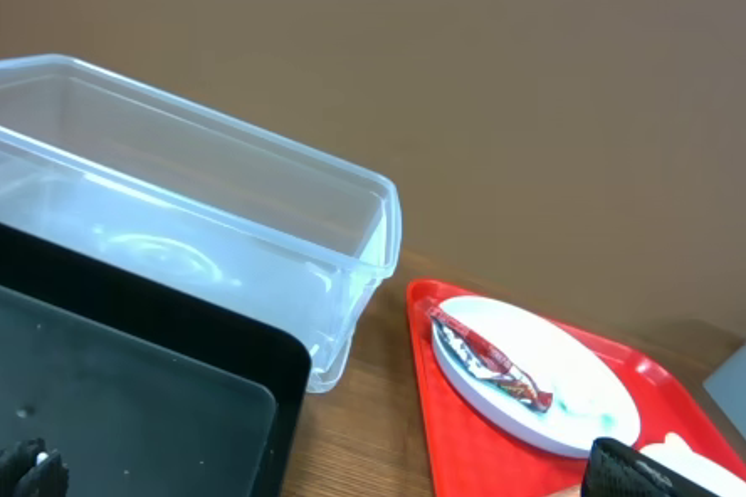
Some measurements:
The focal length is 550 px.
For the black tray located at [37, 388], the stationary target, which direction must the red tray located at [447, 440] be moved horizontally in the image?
Left

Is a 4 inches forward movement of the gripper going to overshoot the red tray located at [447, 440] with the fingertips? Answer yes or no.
No

